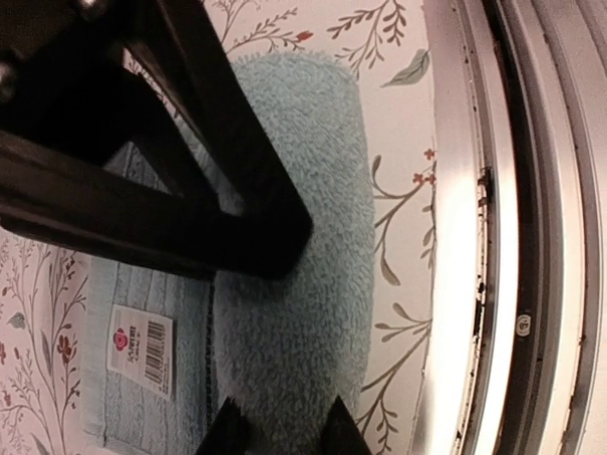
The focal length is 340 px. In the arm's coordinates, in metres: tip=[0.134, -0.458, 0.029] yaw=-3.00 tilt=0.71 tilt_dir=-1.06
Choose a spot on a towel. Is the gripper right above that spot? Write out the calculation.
Towel: pixel (293, 335)
Where the gripper would land: (284, 409)
Offset right in the picture ≈ 0.006 m
Offset up in the picture ≈ 0.024 m
Picture right, in the arm's axes = (cos(yaw), sin(yaw)) = (cos(-3.00), sin(-3.00)) = (-0.990, -0.141)
Picture up, in the arm's axes = (-sin(yaw), cos(yaw)) = (0.141, -0.990)
Move = offset right · picture right + offset up · picture up = 0.006 · (-0.990, -0.141) + 0.024 · (0.141, -0.990) = (-0.003, -0.025) m
New position = tip + move = (0.134, -0.458) + (-0.003, -0.025) = (0.131, -0.483) m
Distance to move = √((-0.003)² + (-0.025)²) = 0.025 m
Lined up (within 0.02 m)? 0.025 ≥ 0.02, so no
